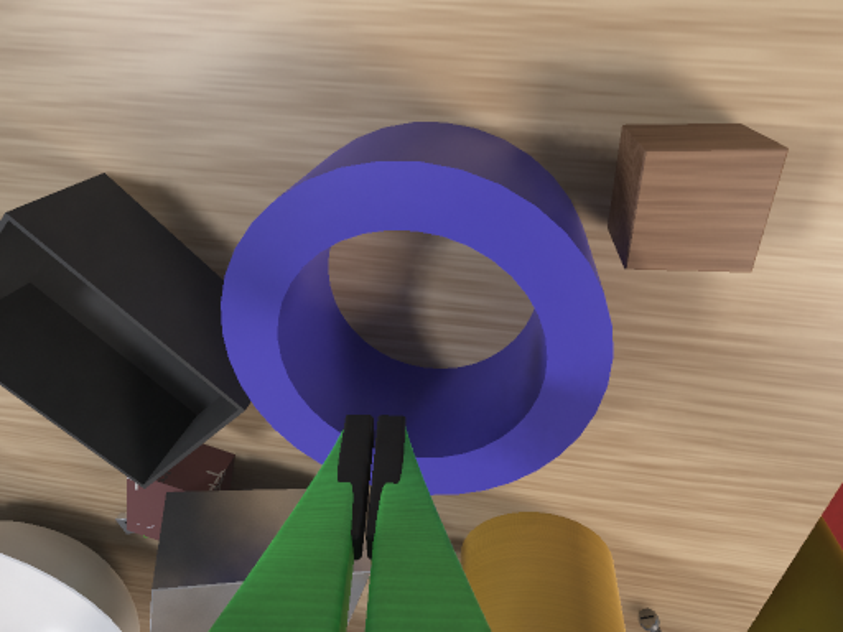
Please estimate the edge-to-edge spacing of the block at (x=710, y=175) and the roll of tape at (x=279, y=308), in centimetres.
0.7 cm
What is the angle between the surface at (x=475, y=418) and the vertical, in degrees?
0°
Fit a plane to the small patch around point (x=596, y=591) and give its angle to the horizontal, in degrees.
90°
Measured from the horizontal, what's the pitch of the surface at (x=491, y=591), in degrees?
90°
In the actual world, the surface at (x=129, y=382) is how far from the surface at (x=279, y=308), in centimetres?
11.8 cm
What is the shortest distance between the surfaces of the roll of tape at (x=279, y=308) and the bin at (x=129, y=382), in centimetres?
1.0 cm
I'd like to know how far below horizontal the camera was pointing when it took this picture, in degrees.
59°
